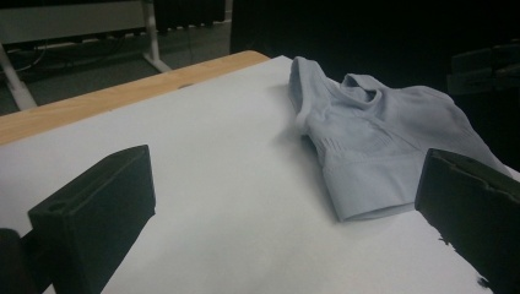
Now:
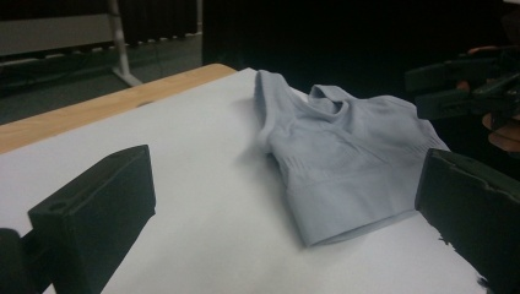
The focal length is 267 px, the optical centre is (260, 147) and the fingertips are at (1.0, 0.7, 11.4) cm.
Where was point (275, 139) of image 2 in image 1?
[312, 121]
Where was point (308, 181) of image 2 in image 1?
[344, 161]
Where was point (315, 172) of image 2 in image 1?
[351, 153]
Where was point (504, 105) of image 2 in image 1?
out of view
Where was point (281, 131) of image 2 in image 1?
[317, 115]
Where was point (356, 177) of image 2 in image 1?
[389, 160]
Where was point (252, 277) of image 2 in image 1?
[282, 249]
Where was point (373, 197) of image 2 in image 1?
[404, 180]
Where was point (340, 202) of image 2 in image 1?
[373, 182]
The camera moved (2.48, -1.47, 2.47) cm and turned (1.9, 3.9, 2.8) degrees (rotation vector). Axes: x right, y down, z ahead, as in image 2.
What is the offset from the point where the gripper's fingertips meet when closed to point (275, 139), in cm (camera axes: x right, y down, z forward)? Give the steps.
In image 1: (312, 121)
Lens distortion: small
With the camera's turn undone = (312, 121) rotated by (-1.9, -3.9, -2.8) degrees = (292, 128)
Shift in x = 292 - 275 = 17 px
Pixels from centre = 292 - 260 = 32 px
Depth = (focal length * move right - pixels from centre * move ahead) / shift = (267 * 2.48 - 32 * 2.47) / 17 = (662.16 - 79.04) / 17 = 583.12 / 17 = 34.3 cm
Right of the camera = (x - centre x) * depth / focal length = (275 - 260) * 34.3 / 267 = 1.9 cm
Down from the camera = (y - centre y) * depth / focal length = (139 - 147) * 34.3 / 267 = -1.0 cm
From the fingertips = (right, down, depth) - fingertips = (1.9, -1.0, 34.3) - (1.0, 0.7, 11.4) = (0.9, -1.7, 22.9) cm
Would closing now pinch that exact spot? no
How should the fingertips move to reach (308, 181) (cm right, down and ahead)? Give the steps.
In image 1: (344, 161)
Lens distortion: small
With the camera's turn undone = (344, 161) rotated by (-1.9, -3.9, -2.8) degrees = (325, 166)
Shift in x = 325 - 308 = 17 px
Pixels from centre = 325 - 260 = 65 px
Depth = (focal length * move right - pixels from centre * move ahead) / shift = (267 * 2.48 - 65 * 2.47) / 17 = (662.16 - 160.55) / 17 = 501.61 / 17 = 29.5 cm
Right of the camera = (x - centre x) * depth / focal length = (308 - 260) * 29.5 / 267 = 5.3 cm
Down from the camera = (y - centre y) * depth / focal length = (181 - 147) * 29.5 / 267 = 3.8 cm
From the fingertips = (right, down, depth) - fingertips = (5.3, 3.8, 29.5) - (1.0, 0.7, 11.4) = (4.3, 3.1, 18.1) cm
Would closing now pinch that exact spot? no
